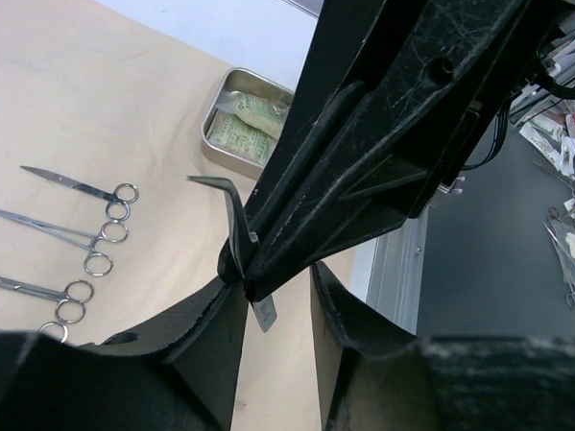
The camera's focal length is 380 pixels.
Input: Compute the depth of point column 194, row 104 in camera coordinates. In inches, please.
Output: Roughly 22.8 inches
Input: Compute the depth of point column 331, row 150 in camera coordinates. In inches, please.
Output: Roughly 4.3 inches
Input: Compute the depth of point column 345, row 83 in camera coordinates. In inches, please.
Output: Roughly 4.4 inches
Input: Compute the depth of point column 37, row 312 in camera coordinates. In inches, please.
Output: Roughly 15.9 inches
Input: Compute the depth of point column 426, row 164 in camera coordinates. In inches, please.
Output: Roughly 5.4 inches
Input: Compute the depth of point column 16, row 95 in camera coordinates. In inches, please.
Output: Roughly 19.3 inches
